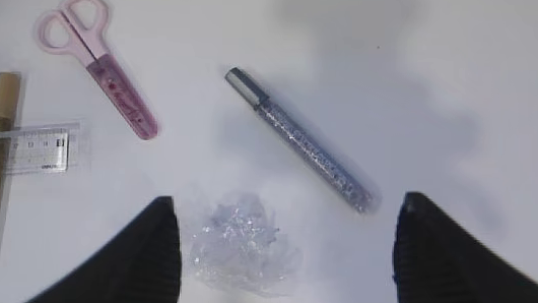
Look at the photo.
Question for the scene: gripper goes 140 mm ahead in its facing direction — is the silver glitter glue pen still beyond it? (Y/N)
Y.
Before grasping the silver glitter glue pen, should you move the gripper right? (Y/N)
Y.
